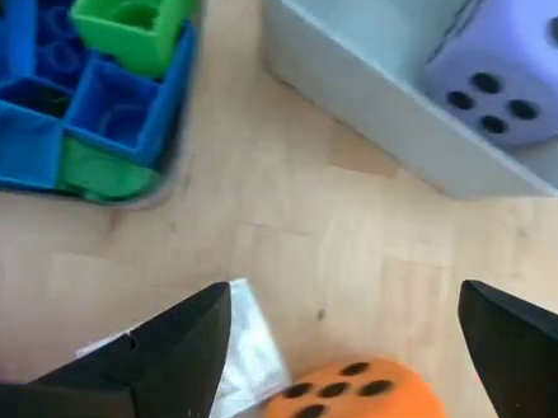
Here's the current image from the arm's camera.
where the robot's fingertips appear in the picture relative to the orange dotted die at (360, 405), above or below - above
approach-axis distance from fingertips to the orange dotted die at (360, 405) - 0.05 meters
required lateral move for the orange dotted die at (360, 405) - right
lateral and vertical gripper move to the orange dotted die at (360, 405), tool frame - right: 0.01 meters, then down: 0.08 meters
